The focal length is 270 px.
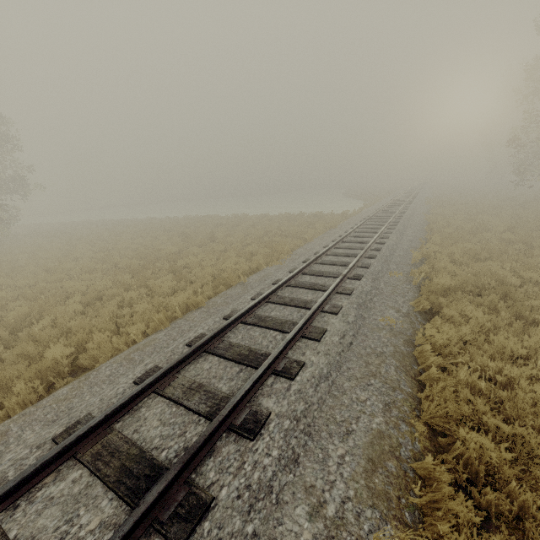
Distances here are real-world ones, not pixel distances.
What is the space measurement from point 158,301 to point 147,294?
6.09ft

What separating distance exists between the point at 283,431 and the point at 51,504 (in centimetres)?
269

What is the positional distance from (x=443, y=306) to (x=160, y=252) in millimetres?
13689

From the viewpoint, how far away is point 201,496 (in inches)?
113

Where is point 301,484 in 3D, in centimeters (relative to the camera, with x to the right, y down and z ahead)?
(36, 246, 309)

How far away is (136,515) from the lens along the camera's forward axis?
102 inches

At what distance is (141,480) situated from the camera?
10.1 feet

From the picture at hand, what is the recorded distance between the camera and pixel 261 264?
11062 millimetres

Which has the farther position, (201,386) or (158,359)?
(158,359)

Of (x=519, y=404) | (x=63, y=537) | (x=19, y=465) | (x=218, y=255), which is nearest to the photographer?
(x=63, y=537)

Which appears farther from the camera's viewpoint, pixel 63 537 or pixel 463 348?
pixel 463 348

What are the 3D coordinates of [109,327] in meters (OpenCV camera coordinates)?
(-4.41, 1.59, 7.41)

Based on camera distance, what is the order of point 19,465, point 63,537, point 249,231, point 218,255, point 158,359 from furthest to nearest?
point 249,231 → point 218,255 → point 158,359 → point 19,465 → point 63,537

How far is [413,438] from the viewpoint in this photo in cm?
377

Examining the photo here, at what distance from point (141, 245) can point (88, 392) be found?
612 inches

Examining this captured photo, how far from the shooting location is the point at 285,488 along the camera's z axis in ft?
10.1

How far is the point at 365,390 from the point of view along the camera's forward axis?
436 cm

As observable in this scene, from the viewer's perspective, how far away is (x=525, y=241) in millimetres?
11703

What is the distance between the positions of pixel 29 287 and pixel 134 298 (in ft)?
21.3

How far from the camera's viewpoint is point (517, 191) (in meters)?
30.8
